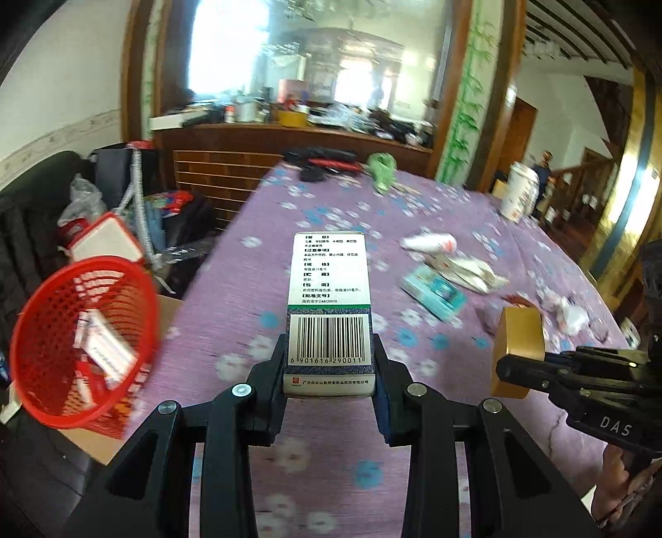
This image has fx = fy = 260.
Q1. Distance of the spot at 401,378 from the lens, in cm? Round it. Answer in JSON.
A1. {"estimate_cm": 9}

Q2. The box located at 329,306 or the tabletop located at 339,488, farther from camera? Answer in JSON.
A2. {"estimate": "tabletop"}

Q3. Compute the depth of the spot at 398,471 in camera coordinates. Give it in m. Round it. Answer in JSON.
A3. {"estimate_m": 0.15}

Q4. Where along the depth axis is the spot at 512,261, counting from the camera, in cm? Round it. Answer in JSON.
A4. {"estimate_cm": 43}

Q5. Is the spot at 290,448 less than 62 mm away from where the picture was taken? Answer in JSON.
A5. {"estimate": false}

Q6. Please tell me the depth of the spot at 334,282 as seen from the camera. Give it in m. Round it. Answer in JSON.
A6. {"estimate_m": 0.11}

